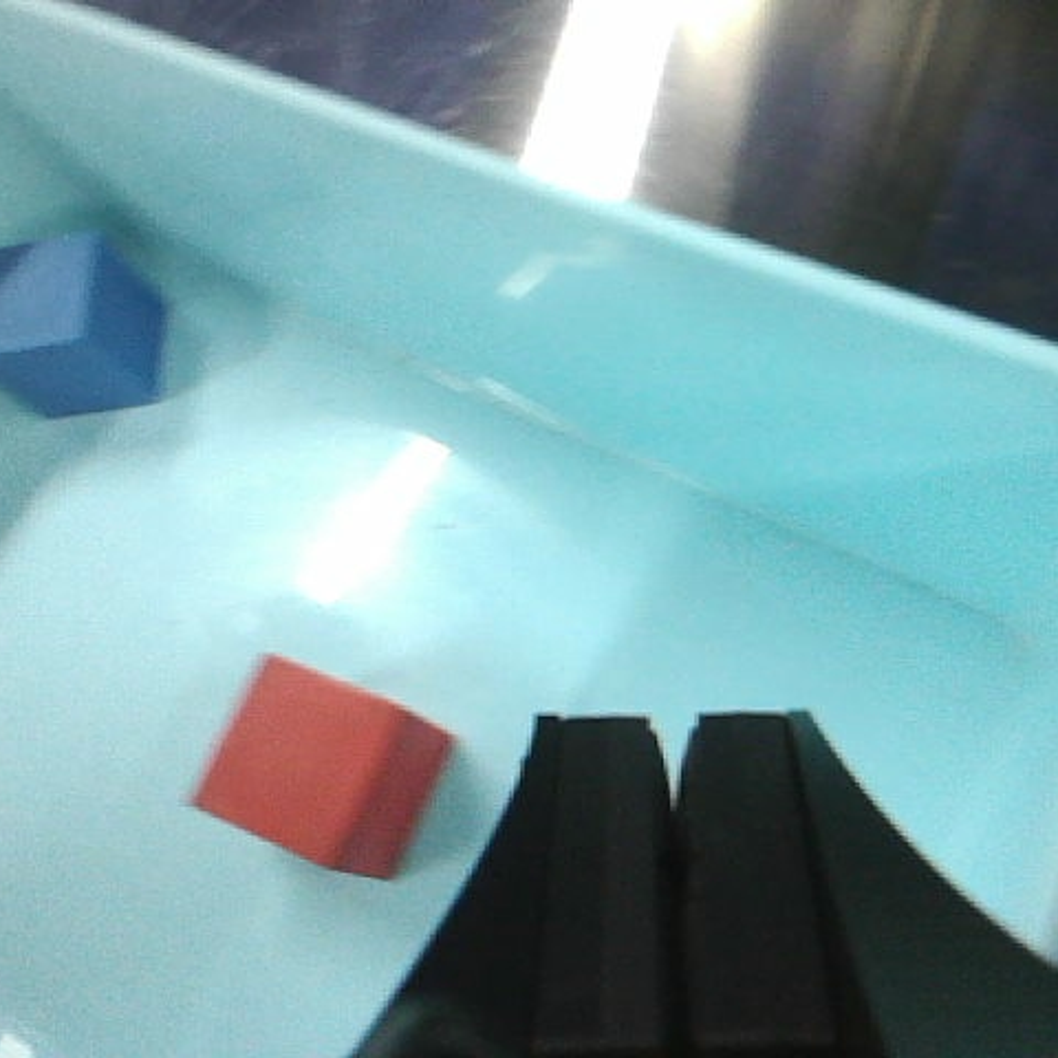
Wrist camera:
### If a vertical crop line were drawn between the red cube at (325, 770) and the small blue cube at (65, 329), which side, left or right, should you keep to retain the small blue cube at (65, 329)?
Left.

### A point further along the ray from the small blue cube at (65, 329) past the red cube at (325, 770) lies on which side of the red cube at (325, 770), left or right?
Right.

